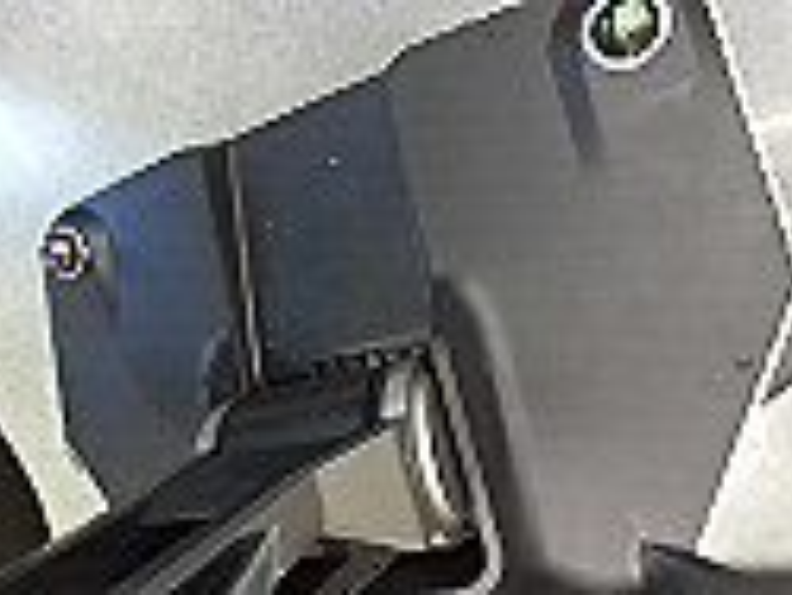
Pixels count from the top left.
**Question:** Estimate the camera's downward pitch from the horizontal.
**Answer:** 69°.

